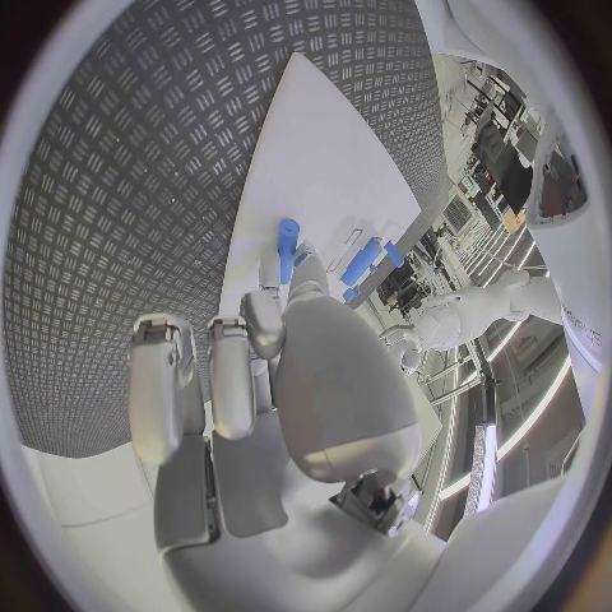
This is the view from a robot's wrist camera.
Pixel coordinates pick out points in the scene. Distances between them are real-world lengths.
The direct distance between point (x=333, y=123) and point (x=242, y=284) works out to 11.7cm.
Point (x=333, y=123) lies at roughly 7.8cm from the camera.
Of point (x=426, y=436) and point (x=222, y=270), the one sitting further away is point (x=426, y=436).
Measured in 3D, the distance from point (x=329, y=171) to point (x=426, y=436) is 148.9cm.
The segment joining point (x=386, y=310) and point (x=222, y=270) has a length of 212.1cm.
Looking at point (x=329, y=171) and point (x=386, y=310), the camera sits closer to point (x=329, y=171).
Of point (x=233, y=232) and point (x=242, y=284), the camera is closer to point (x=233, y=232).
